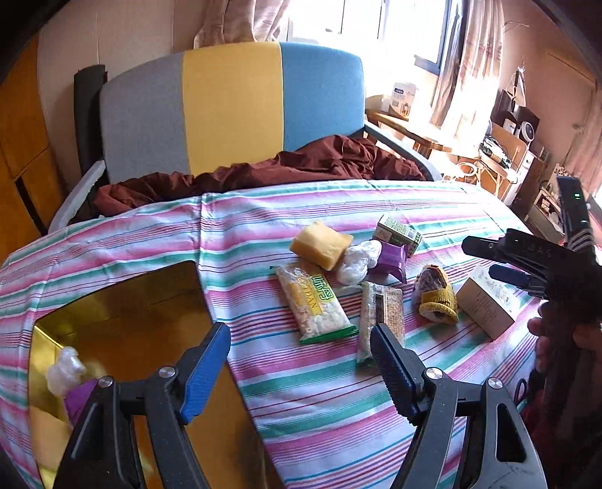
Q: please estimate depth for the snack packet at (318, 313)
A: 227 mm
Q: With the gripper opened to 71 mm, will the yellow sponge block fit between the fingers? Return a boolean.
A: True
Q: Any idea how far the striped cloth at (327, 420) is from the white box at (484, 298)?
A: 244 mm
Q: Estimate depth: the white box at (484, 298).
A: 229 mm
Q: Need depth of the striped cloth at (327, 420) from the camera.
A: 170 mm
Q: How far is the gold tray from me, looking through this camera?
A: 212 mm
